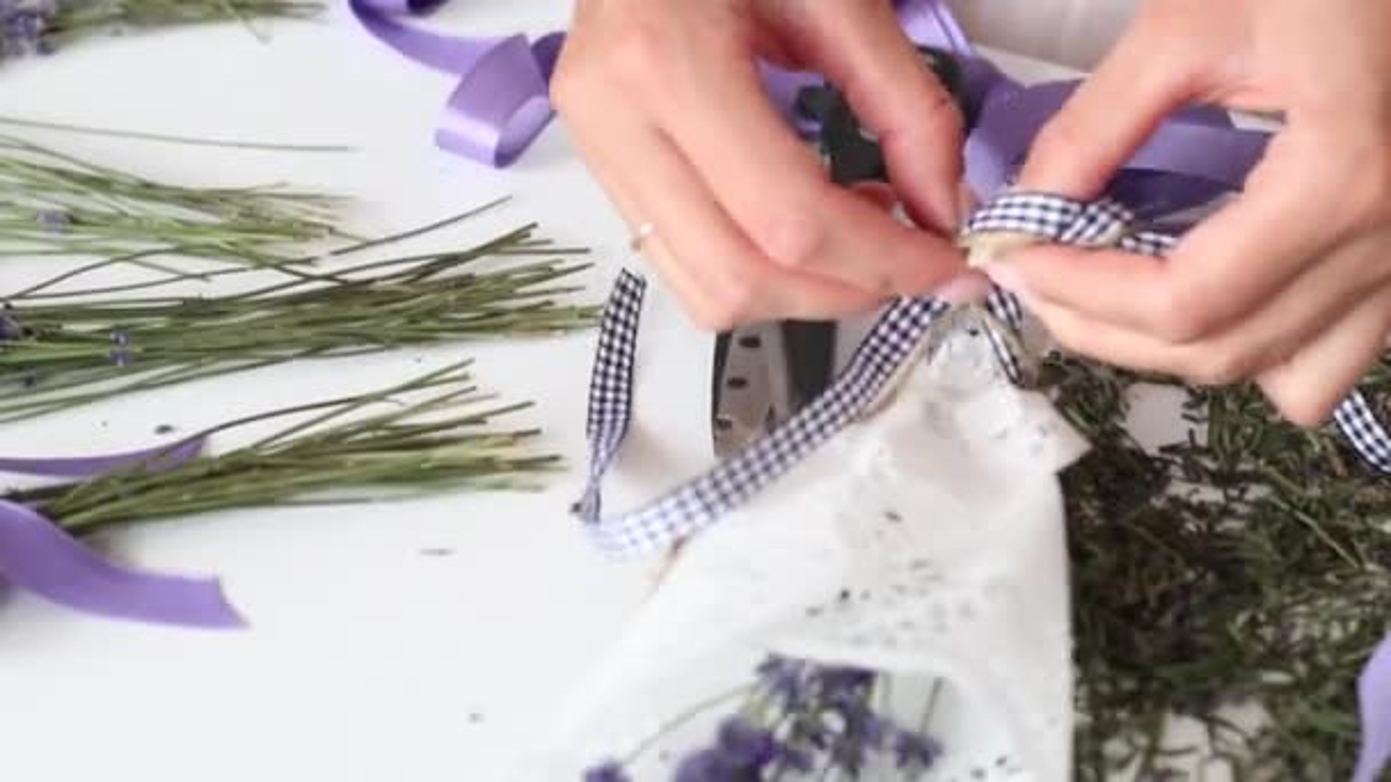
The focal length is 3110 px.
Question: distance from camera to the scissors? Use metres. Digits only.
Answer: 0.838

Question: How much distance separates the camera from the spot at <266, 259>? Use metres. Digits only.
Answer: 0.885

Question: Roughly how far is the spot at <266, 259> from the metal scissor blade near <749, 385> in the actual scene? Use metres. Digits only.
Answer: 0.146

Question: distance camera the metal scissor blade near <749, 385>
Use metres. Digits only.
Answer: 0.848

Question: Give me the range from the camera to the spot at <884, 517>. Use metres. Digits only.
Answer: 0.721

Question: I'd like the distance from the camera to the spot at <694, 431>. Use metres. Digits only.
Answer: 0.825

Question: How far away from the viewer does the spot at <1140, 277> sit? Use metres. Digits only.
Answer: 0.722

